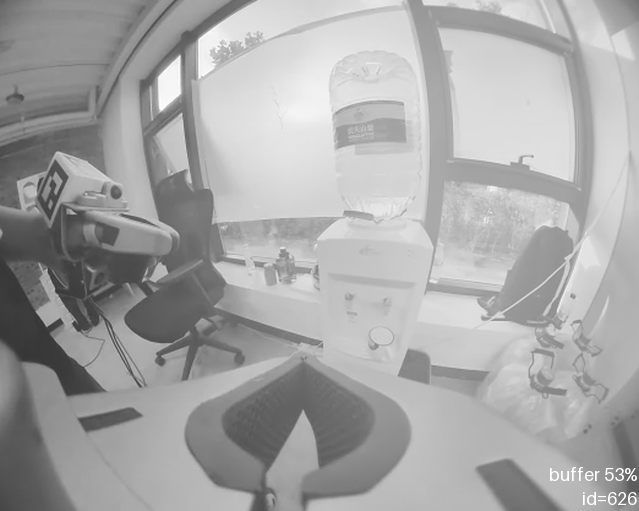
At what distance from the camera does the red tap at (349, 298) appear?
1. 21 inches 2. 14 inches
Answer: 1
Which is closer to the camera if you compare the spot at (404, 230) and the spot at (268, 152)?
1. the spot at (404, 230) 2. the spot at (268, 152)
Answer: 1
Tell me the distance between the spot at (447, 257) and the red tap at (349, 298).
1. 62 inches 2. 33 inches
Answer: 2
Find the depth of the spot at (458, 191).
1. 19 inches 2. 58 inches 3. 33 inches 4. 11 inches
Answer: 3
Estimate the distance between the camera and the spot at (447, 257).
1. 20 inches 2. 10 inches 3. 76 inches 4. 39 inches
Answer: 4
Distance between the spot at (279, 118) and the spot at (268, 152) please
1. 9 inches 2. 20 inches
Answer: 1
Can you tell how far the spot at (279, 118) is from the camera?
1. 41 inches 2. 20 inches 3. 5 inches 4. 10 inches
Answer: 1
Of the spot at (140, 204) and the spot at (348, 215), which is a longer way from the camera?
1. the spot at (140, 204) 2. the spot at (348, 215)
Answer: 1
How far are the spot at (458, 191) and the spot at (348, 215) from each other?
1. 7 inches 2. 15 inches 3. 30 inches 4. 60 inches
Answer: 3
